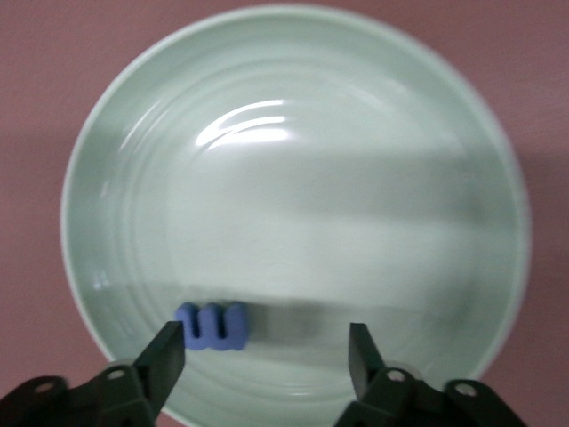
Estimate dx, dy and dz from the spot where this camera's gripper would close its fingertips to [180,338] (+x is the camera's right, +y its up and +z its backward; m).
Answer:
(-0.037, 0.009, 0.014)

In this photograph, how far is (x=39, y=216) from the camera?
0.612 ft

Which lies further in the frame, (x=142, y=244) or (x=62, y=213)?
(x=142, y=244)

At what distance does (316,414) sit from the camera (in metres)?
0.177

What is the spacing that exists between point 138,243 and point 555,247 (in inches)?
7.97

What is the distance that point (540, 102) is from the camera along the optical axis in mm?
147

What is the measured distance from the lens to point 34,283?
0.196 metres

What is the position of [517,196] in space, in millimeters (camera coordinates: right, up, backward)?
(87, 8, -129)

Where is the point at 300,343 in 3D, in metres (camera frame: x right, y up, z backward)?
(0.007, -0.066, -0.180)

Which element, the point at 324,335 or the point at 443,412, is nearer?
the point at 443,412

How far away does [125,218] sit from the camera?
172 mm

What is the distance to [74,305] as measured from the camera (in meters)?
0.197

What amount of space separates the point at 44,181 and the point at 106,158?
5.3cm

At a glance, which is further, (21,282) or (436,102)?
(21,282)

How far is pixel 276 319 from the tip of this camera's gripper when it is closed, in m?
0.018

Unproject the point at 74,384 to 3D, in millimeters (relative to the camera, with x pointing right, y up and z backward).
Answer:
(-131, -103, -210)

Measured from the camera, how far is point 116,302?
17.4 centimetres

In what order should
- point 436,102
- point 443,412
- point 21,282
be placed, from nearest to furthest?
point 443,412 < point 436,102 < point 21,282

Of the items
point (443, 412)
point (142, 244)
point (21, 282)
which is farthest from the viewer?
point (21, 282)

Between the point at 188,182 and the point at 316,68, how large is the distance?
79 mm

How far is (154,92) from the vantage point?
14.9 centimetres

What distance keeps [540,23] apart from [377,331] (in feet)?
0.499

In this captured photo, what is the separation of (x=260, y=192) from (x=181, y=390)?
0.112 metres

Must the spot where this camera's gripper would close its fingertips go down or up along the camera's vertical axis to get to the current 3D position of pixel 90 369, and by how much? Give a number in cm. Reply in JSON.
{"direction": "down", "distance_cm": 2.9}

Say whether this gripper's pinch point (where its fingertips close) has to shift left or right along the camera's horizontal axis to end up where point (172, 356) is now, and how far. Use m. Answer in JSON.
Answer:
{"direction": "left", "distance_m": 0.037}

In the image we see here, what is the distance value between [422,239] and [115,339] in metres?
0.158

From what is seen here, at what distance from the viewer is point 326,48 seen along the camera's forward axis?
13.7 centimetres
